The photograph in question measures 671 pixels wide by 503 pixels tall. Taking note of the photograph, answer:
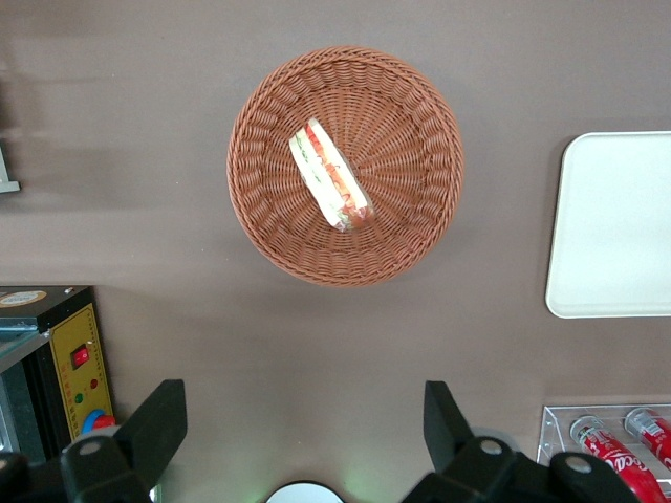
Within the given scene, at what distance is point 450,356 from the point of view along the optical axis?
0.632 m

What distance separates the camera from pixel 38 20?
0.509m

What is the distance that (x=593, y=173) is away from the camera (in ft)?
1.821

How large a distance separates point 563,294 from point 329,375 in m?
0.375

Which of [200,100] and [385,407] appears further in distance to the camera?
[385,407]

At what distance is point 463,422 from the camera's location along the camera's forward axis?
117 mm

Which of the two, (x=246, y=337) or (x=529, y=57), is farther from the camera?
(x=246, y=337)

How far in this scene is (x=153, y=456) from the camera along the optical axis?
4.81 inches

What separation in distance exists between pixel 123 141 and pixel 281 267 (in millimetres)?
275

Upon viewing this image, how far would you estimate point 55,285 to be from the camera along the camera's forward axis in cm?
60.2

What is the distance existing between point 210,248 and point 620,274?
0.602 meters

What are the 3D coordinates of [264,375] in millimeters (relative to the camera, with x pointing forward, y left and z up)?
(644, 117, -188)

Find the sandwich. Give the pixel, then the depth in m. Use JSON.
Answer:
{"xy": [331, 176], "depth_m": 0.463}

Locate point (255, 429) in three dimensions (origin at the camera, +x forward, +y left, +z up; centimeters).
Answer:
(67.0, 13.7, -28.5)

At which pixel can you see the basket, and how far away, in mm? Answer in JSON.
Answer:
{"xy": [419, 225], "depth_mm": 545}

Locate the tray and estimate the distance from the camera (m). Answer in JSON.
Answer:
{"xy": [613, 225], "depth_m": 0.575}

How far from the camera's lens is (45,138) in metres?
0.547

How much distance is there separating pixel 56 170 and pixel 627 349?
883 millimetres

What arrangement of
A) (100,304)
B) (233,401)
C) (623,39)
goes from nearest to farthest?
(623,39) < (100,304) < (233,401)

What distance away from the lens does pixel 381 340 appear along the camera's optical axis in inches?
24.61
